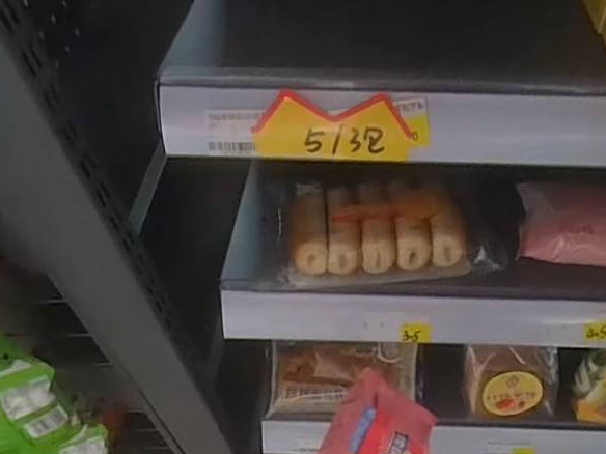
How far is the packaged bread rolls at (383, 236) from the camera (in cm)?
53.3
